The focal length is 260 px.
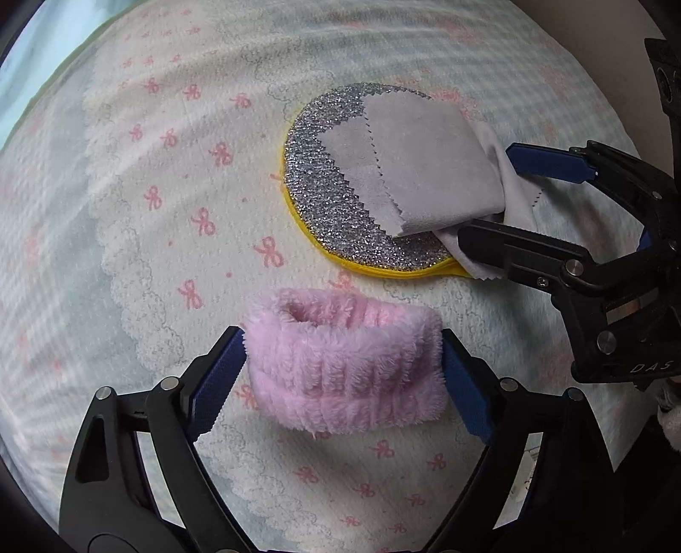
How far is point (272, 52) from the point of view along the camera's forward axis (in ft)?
0.54

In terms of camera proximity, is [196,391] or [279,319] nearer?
[196,391]

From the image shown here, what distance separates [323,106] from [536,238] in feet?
0.46

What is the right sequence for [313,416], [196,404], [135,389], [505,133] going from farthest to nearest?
[505,133] → [135,389] → [313,416] → [196,404]

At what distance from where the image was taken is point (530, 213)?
12.8 cm

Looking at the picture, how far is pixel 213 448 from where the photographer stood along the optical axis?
12.6 centimetres

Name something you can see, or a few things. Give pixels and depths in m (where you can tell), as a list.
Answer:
- pink fluffy band [345, 366]
- bedspread [170, 213]: 0.144 m
- round scrubber [341, 204]: 0.134 m

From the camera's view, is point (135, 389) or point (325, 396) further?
point (135, 389)

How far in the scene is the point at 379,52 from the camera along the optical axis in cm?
17.0

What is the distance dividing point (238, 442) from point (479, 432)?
0.14 meters

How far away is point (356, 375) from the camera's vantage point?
88 millimetres

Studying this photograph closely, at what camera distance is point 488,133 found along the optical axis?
0.15 metres

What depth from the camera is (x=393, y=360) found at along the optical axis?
0.299 ft

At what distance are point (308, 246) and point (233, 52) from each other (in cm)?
19.5

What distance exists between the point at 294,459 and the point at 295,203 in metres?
0.16

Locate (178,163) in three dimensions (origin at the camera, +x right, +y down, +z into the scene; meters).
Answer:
(-0.112, -0.069, 0.148)

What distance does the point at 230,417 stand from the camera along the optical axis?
0.13 metres

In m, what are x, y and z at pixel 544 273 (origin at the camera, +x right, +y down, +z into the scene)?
(0.083, 0.004, 0.083)
